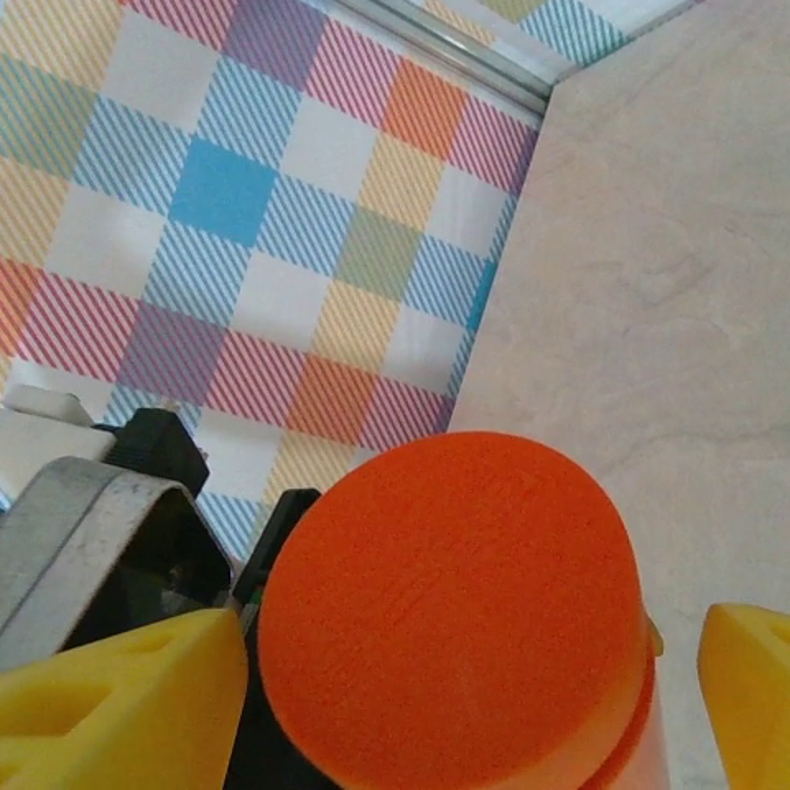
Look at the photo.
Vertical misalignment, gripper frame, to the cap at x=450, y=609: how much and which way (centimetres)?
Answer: up 1.6
